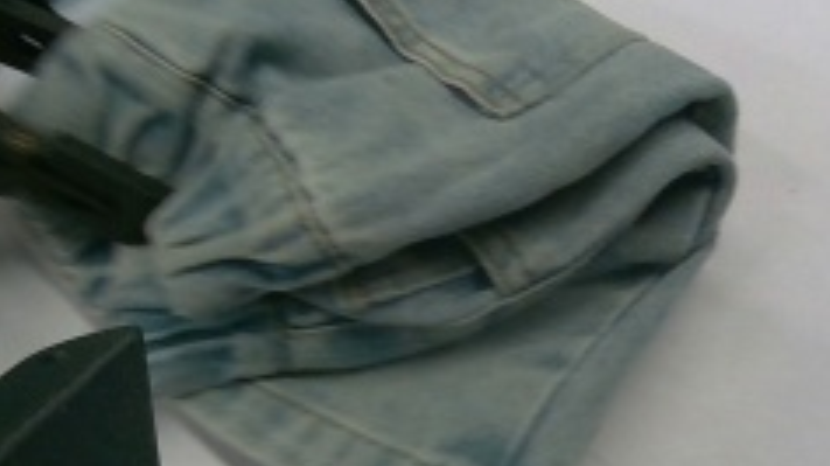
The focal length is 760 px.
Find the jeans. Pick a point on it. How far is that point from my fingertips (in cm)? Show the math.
Where the fingertips would meet: pixel (517, 348), depth ≈ 11.2 cm
Jeans: pixel (418, 201), depth ≈ 18.1 cm
Forward = object depth − fingertip depth = 18.1 − 11.2 = 6.9 cm
Right of the fingertips ≈ -1.8 cm
Down from the fingertips ≈ -3.1 cm
Straight-line distance = √(forward² + right² + down²) = √(6.9² + (-1.8)² + (-3.1)²) = 7.8 cm
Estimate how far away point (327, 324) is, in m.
0.206
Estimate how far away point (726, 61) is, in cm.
28.2
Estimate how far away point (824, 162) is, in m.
0.253
